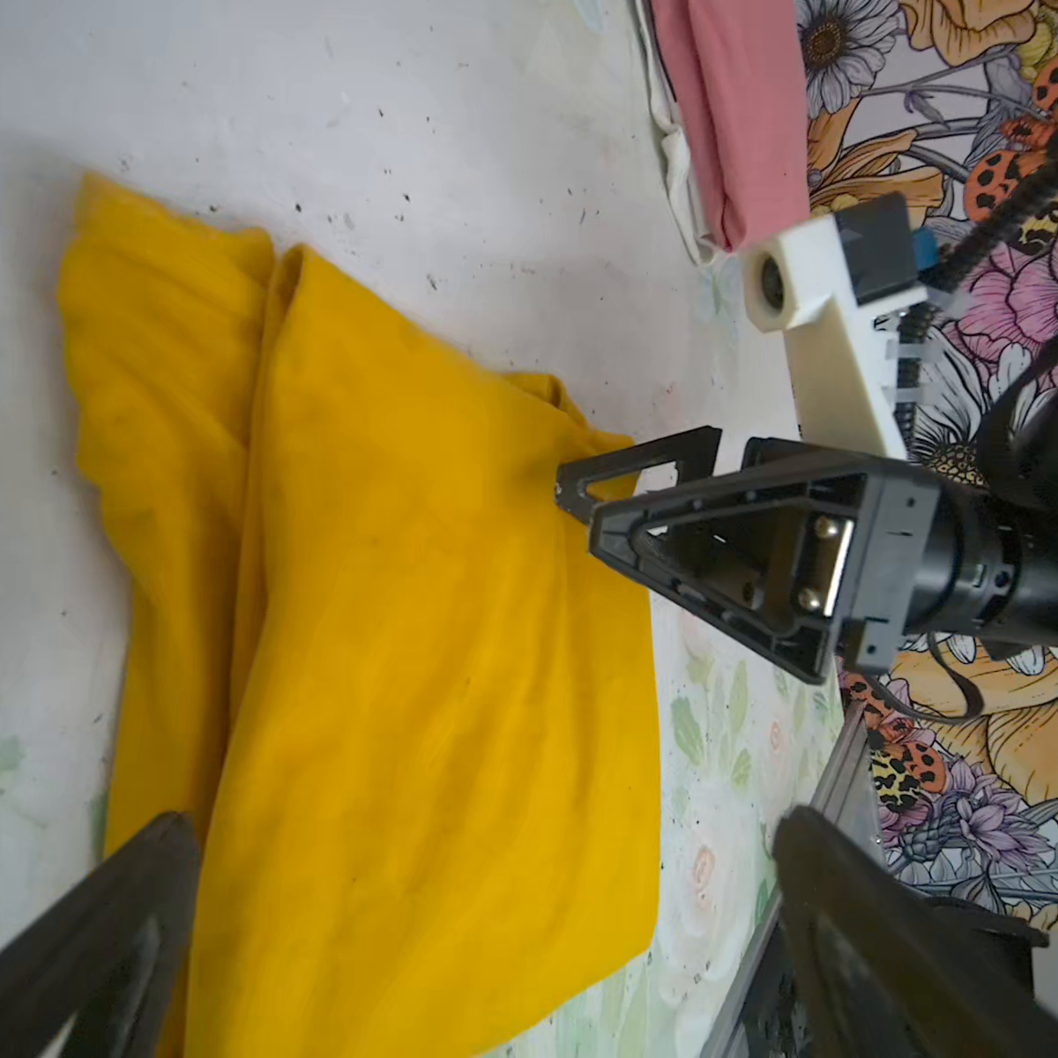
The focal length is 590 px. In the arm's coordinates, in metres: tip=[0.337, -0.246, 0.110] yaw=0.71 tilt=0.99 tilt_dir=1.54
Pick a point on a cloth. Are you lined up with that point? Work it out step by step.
Cloth: at (390, 699)
Spot straight below the gripper: (278, 785)
Error right in the image ~ 0.034 m
Error up in the image ~ 0.016 m
Image right, in the arm's axes = (cos(yaw), sin(yaw)) = (cos(0.71), sin(0.71)) = (0.758, 0.652)
Image up, in the arm's axes = (-sin(yaw), cos(yaw)) = (-0.652, 0.758)
Move = error right * image right + error up * image up = 0.034 * (0.758, 0.652) + 0.016 * (-0.652, 0.758) = (0.015, 0.034) m
New position = tip + move = (0.337, -0.246) + (0.015, 0.034) = (0.352, -0.212) m
Length of the move = sqrt(0.015**2 + 0.034**2) = 0.037 m
Lined up (within 0.02 m)? 0.037 >= 0.02, so no
